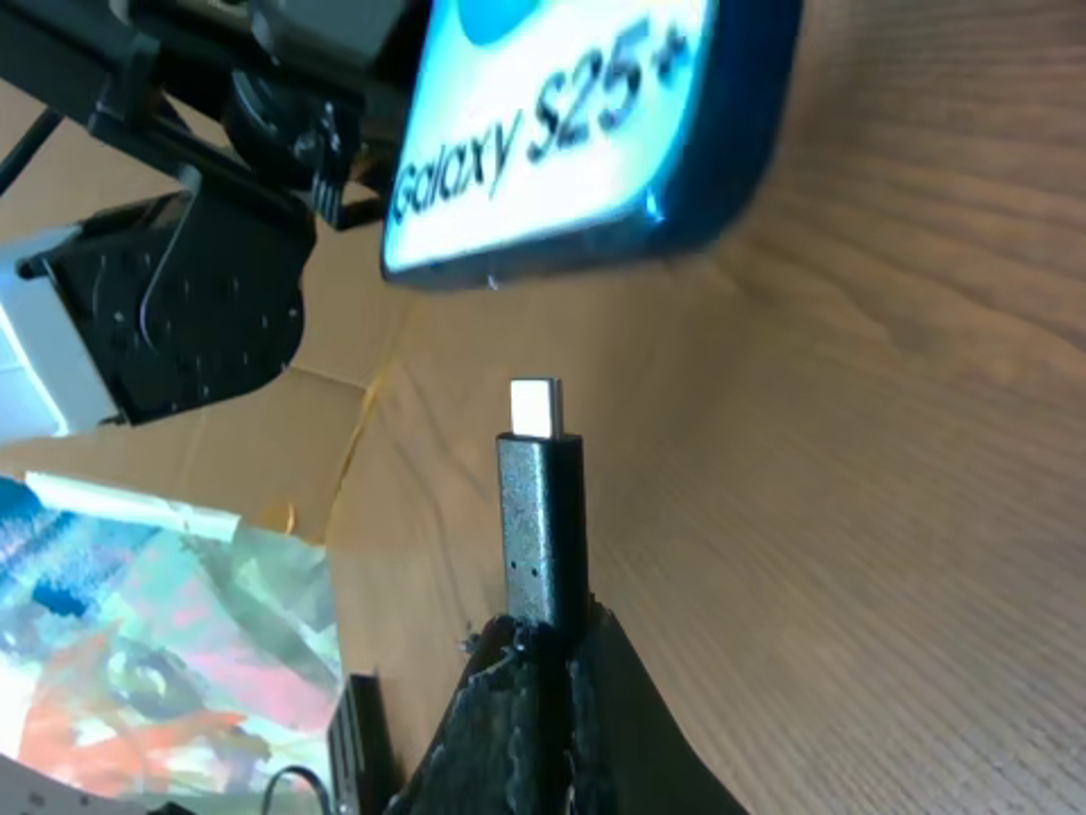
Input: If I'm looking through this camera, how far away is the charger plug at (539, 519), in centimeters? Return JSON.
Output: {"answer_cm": 8.8}
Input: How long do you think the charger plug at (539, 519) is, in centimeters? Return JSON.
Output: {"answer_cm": 3.0}
